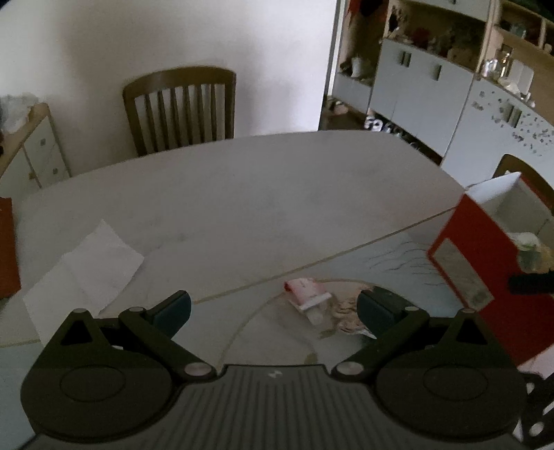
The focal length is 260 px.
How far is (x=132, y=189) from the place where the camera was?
351 mm

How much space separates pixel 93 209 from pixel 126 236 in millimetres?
93

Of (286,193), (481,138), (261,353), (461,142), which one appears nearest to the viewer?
(261,353)

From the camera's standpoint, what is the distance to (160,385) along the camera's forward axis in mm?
50

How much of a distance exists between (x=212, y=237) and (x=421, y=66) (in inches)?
90.44

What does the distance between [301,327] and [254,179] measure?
232 mm

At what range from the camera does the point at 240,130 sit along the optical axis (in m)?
1.161

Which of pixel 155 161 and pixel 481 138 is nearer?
pixel 155 161

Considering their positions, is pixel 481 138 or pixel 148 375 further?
pixel 481 138

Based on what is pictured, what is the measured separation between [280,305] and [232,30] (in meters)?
1.047

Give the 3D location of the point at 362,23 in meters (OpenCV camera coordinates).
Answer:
(0.983, -2.313, 2.089)

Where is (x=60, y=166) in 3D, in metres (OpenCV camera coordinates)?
(-0.859, -0.257, 0.754)

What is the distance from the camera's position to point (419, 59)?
5.173ft

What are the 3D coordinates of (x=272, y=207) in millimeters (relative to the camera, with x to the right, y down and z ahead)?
(-3, -30, 344)

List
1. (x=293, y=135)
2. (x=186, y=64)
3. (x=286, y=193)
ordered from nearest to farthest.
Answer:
(x=286, y=193)
(x=293, y=135)
(x=186, y=64)

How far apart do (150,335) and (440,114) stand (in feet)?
7.559

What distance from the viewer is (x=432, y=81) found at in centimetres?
156.4

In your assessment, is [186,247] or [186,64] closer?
[186,247]

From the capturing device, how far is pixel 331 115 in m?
2.538

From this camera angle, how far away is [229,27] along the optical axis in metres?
0.785

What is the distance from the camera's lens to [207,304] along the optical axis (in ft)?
0.797

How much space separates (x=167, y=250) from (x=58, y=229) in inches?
7.69

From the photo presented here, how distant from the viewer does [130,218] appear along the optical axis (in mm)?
311
